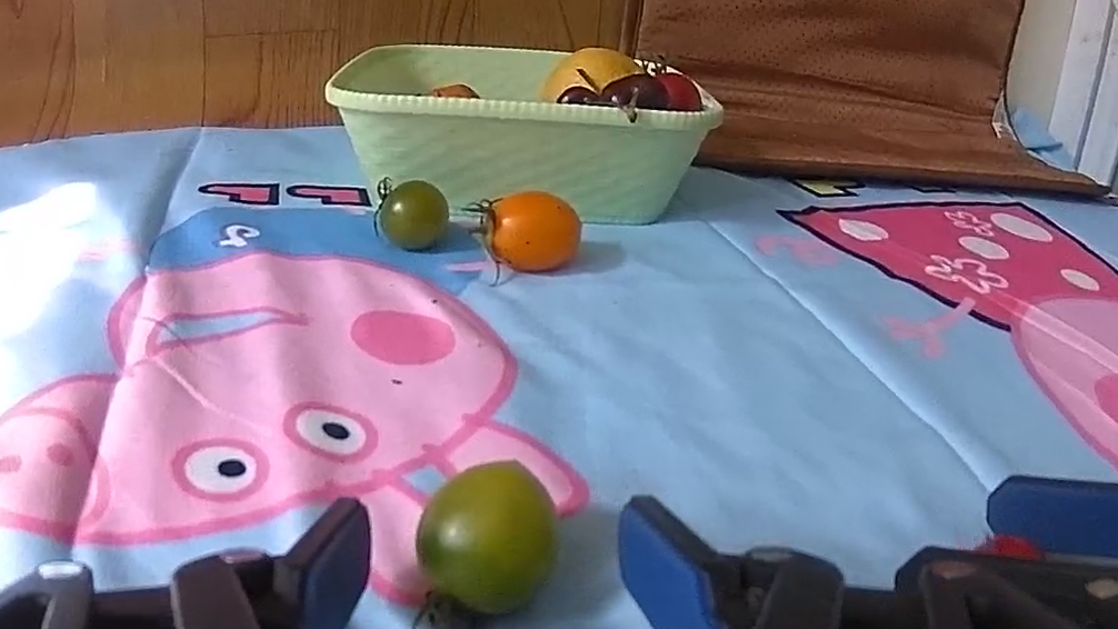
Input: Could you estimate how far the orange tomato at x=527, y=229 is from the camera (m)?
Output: From the viewpoint of this photo, the orange tomato at x=527, y=229 is 0.295 metres away.
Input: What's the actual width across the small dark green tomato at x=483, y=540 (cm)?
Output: The estimated width of the small dark green tomato at x=483, y=540 is 2.6 centimetres.
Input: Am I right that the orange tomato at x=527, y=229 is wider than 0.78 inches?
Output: yes
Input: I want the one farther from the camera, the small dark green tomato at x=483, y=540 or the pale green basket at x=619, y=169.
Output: Looking at the small dark green tomato at x=483, y=540 and the pale green basket at x=619, y=169, the one further back is the pale green basket.
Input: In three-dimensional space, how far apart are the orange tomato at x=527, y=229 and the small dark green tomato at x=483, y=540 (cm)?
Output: Taking depth into account, the orange tomato at x=527, y=229 and the small dark green tomato at x=483, y=540 are 17.3 centimetres apart.
